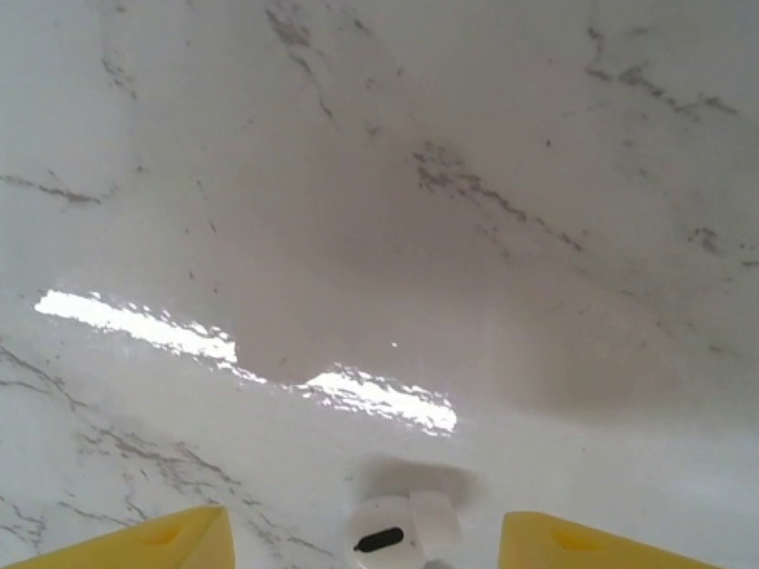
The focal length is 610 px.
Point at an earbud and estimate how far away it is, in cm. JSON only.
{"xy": [396, 534], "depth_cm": 12.1}
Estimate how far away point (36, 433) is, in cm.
12.3
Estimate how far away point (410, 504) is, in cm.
12.1
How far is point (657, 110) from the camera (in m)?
0.088
